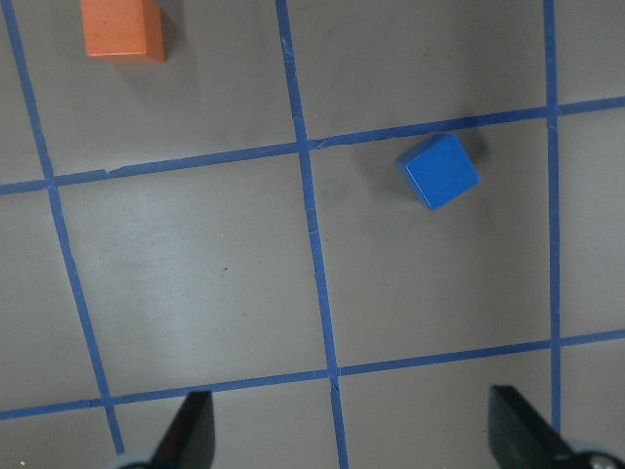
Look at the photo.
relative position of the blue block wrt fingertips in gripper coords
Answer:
9.5 cm to the right / 8.6 cm up / 24.0 cm forward
